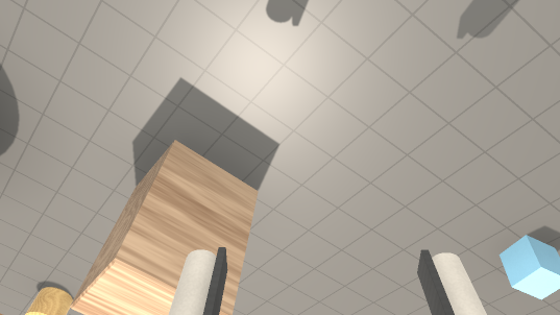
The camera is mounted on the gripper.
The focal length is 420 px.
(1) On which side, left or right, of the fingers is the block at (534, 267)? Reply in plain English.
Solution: The block at (534, 267) is positioned to the gripper's right.
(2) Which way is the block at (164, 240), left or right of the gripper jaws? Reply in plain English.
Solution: To center on the block at (164, 240), the arm must translate left.
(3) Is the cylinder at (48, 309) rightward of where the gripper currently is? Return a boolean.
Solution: False
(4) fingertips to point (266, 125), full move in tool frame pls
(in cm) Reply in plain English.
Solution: Reaching point (266, 125) means the fingers travel 2.3 centimetres to the left, 0.4 centimetres up and 8.8 centimetres forward.
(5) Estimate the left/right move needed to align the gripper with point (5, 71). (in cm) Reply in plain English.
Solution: The TCP must translate sideways to align with point (5, 71), by 15.3 centimetres to the left.
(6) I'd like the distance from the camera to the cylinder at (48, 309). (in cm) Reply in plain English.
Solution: Measured from the camera, the cylinder at (48, 309) is 30.4 centimetres away.
